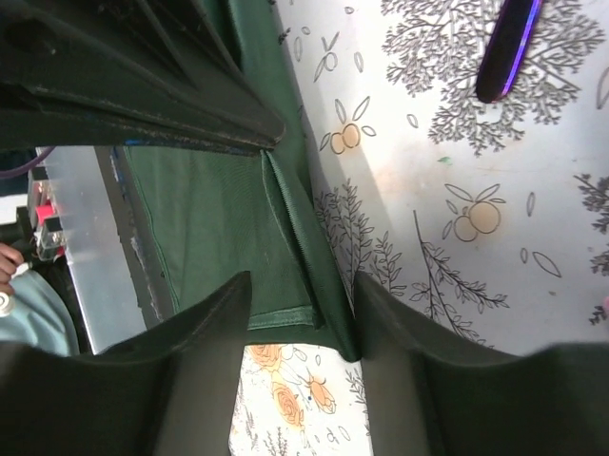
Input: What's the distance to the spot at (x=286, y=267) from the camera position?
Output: 19.1 centimetres
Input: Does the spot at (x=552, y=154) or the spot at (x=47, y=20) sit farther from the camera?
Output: the spot at (x=552, y=154)
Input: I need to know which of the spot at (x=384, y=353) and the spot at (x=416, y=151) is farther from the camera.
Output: the spot at (x=416, y=151)
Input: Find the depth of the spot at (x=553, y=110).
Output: 9.9 centimetres
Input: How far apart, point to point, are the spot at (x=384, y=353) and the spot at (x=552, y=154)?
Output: 7.1 centimetres
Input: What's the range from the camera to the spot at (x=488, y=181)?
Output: 11.5 centimetres
